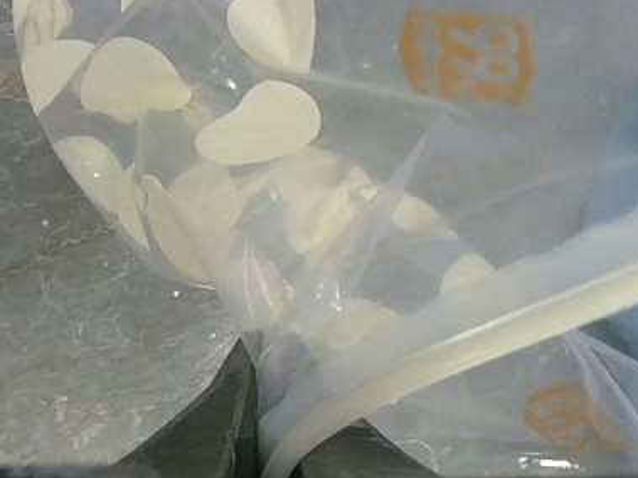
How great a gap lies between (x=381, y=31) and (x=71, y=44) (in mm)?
182

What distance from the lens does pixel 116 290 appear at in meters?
0.27

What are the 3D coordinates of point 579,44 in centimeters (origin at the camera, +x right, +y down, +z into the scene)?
(18.6, -13.9, 48.6)

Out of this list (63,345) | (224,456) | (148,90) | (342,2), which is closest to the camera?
(224,456)

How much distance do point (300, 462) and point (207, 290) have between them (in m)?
0.22

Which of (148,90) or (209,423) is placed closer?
(209,423)

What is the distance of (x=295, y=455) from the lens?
84 mm

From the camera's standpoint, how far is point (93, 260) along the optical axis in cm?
26.5

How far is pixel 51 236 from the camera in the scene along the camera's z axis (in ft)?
0.84

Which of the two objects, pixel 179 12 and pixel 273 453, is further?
pixel 179 12

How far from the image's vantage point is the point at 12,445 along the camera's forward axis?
0.787 feet

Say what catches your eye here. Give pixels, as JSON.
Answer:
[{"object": "bag", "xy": [236, 130]}]

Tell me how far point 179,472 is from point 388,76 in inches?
13.27

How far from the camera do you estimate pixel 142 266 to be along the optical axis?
0.28 m

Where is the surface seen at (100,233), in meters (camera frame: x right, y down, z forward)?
(-0.091, -0.002, 0.268)

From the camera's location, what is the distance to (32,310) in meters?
0.25

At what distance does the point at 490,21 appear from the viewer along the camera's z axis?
43.8cm

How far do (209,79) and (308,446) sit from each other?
0.24 meters
